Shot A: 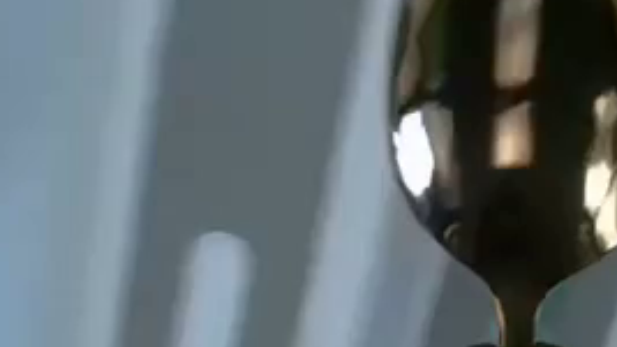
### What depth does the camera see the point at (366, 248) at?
14.4cm

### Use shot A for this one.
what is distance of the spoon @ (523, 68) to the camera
9.4cm

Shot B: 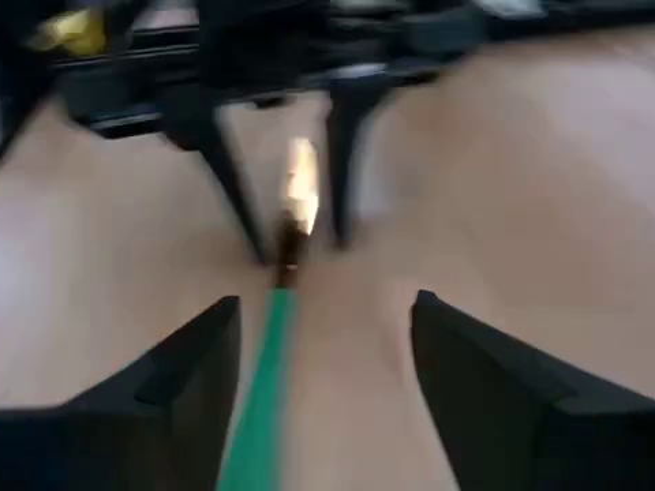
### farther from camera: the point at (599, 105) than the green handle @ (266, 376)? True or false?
true

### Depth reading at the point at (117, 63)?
16.7cm

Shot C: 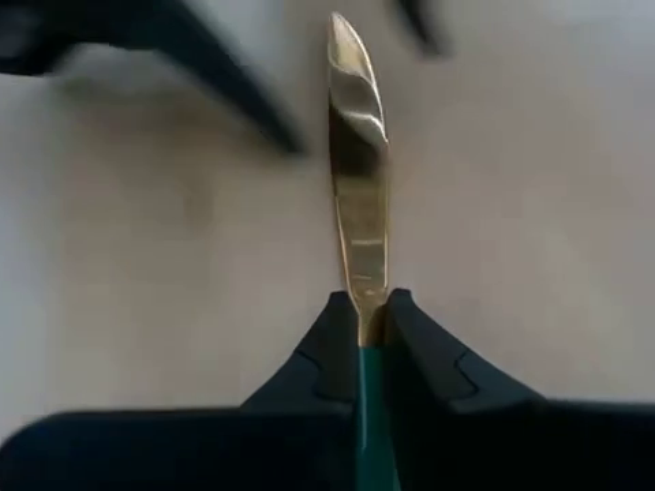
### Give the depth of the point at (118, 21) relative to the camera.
10.7cm

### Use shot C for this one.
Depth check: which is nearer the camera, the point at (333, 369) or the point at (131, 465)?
the point at (131, 465)

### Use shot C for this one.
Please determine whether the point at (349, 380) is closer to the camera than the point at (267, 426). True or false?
false

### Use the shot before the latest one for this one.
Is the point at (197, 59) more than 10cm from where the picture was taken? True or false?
true

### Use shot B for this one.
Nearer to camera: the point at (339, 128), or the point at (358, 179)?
the point at (339, 128)

